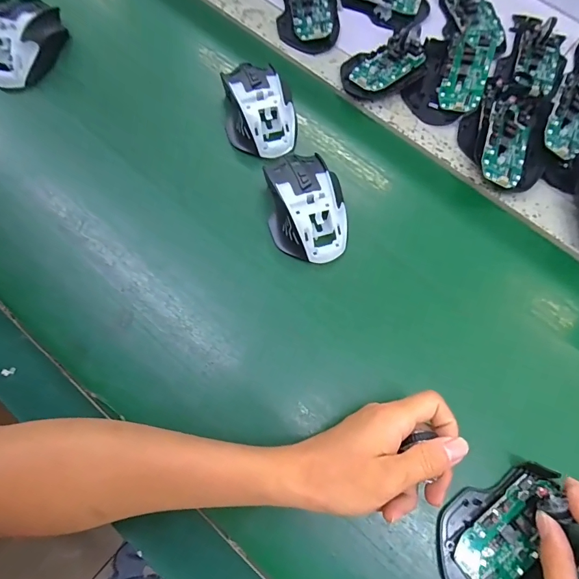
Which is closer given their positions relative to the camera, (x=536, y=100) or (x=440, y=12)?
(x=536, y=100)

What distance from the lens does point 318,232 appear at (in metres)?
0.355

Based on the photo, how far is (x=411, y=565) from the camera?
0.269 metres

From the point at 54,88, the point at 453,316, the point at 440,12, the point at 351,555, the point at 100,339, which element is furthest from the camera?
the point at 440,12

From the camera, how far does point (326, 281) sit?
14.15 inches

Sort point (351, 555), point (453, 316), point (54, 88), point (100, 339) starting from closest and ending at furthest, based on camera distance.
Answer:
point (351, 555) < point (100, 339) < point (453, 316) < point (54, 88)

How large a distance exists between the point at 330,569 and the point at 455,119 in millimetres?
456

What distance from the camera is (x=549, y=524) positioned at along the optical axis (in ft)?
0.833

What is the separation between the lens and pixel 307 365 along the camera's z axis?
0.348 metres

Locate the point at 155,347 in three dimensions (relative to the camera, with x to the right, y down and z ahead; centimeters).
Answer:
(-12.0, 5.3, 32.3)

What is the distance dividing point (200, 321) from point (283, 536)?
18.6 centimetres

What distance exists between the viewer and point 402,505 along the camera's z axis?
0.253 metres

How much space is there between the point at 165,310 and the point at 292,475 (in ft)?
0.602

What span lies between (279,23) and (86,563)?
3.878ft

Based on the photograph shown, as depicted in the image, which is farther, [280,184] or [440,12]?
[440,12]

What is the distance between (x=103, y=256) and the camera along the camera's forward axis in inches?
13.80

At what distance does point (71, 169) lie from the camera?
50.9cm

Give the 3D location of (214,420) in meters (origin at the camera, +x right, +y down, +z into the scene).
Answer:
(-0.065, 0.115, 0.311)

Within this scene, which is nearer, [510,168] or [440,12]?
[510,168]

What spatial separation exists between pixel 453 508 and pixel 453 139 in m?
0.367

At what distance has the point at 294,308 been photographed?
347mm

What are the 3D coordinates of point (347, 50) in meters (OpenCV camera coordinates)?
(0.068, -0.281, 0.457)

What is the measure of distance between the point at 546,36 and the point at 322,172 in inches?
13.16
